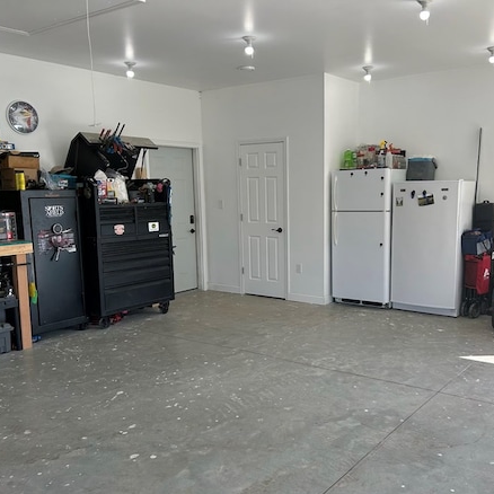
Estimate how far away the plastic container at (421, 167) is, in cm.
616.8
